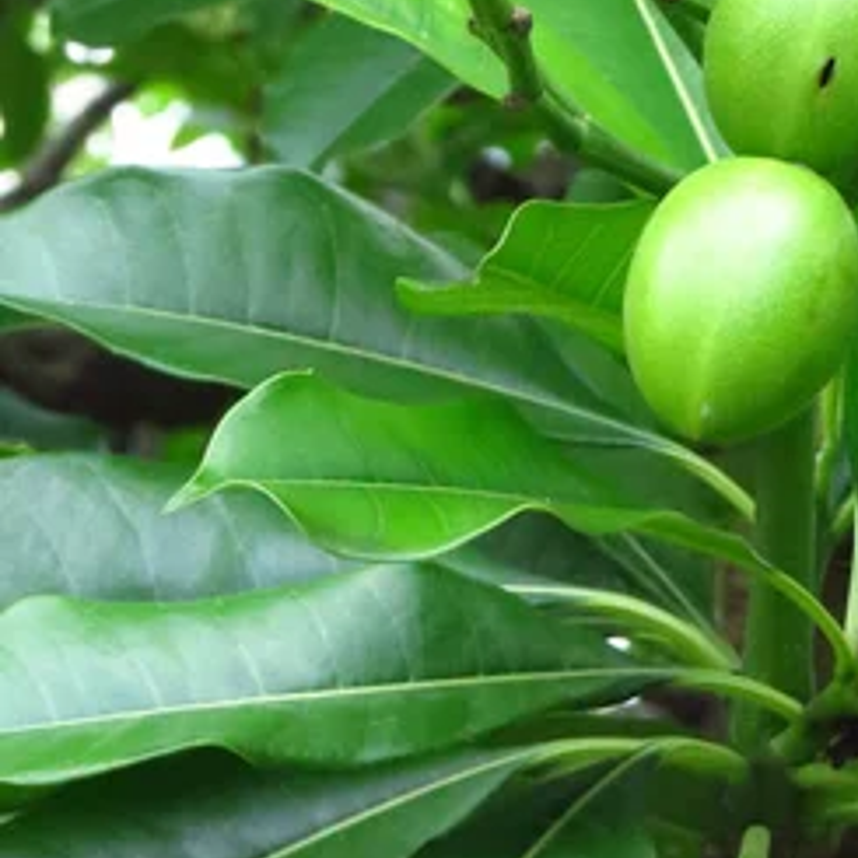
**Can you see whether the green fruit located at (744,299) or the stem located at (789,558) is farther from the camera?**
stem

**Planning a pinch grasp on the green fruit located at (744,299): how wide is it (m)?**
0.052

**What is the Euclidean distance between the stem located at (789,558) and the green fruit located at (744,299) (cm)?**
17.4

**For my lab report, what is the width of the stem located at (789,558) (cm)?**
1.6

